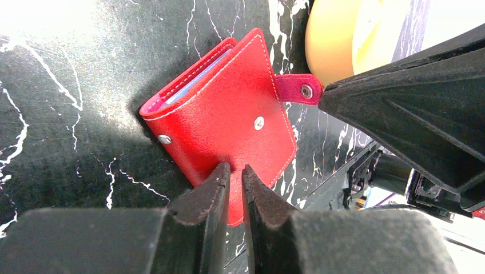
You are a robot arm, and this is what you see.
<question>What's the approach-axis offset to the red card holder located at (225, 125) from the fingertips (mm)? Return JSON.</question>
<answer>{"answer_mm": 11}</answer>
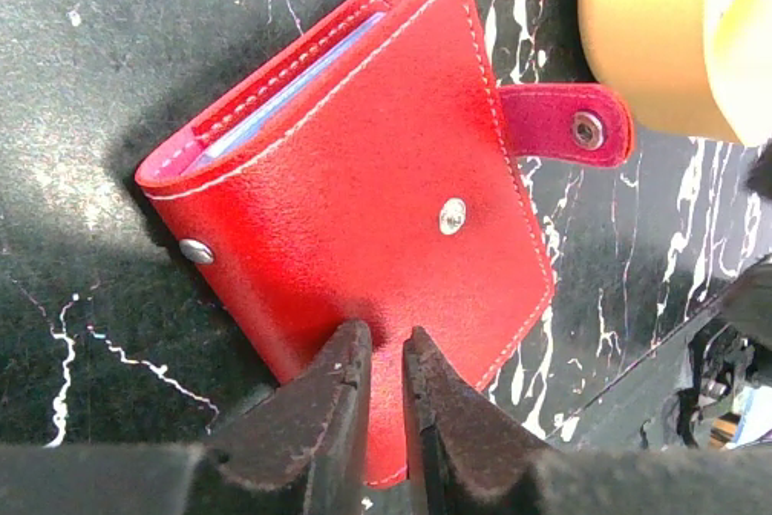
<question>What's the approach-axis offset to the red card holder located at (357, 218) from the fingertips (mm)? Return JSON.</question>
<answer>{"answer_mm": 10}</answer>
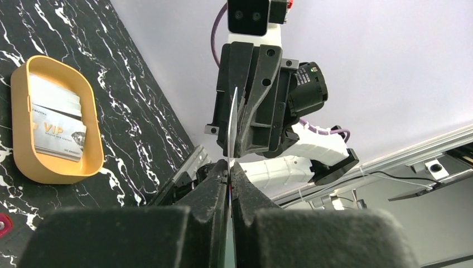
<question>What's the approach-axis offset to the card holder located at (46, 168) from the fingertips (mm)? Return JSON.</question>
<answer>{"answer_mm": 72}</answer>
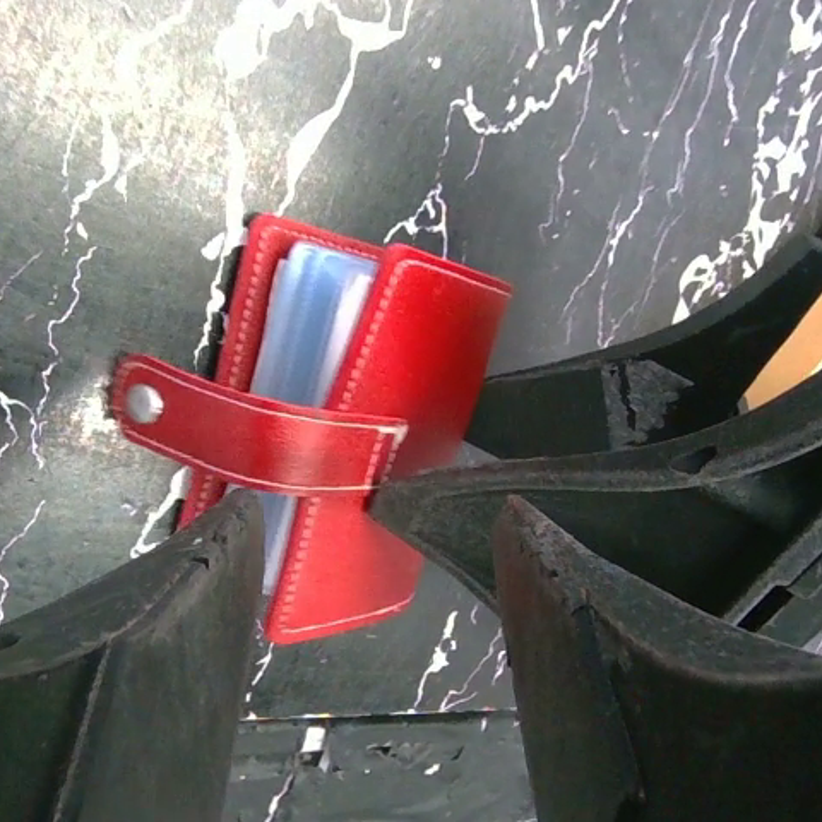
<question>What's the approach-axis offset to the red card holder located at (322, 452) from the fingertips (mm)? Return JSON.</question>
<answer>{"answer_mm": 25}</answer>
